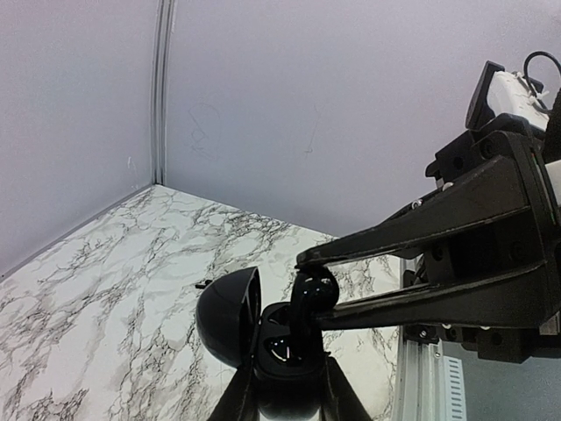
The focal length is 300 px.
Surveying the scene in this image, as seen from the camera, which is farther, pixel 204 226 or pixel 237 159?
pixel 237 159

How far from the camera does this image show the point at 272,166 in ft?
2.448

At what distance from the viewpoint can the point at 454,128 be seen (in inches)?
22.16

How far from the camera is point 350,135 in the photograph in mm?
651

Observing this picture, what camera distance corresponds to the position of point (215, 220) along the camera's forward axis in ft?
2.268

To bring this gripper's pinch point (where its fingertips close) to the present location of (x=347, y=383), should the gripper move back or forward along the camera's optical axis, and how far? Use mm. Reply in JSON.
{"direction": "back", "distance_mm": 21}

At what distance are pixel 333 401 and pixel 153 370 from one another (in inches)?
14.55

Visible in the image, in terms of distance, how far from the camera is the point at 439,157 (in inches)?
5.13

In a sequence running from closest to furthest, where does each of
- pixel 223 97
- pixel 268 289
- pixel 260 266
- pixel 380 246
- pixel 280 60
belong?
1. pixel 380 246
2. pixel 268 289
3. pixel 260 266
4. pixel 280 60
5. pixel 223 97

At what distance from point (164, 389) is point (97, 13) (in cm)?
73.1

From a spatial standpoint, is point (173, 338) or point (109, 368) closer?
point (109, 368)

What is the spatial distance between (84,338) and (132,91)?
1.983ft

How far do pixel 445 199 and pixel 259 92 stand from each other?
670mm

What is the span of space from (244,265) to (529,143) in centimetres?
52.7

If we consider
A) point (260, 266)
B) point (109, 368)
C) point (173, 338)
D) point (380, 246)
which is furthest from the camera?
point (260, 266)

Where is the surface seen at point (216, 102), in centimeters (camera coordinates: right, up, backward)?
(-18.2, 29.7, -71.7)

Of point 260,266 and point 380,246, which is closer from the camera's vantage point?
point 380,246

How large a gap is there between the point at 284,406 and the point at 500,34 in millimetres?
731

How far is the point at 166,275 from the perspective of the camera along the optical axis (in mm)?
503

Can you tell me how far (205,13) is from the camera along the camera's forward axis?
0.616 m

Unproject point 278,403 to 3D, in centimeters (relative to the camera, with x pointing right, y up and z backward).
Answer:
(-0.2, -5.5, -7.5)

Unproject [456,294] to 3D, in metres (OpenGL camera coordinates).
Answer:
(0.050, -0.023, -0.075)

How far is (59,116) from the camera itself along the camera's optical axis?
0.472m

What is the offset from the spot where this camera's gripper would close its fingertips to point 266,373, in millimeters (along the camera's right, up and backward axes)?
(-7, 9, 17)

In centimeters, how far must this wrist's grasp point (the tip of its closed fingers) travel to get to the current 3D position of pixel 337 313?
3.1

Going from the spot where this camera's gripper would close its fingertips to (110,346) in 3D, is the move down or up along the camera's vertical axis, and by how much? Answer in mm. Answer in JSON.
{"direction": "down", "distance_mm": 136}

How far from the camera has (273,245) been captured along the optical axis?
641mm
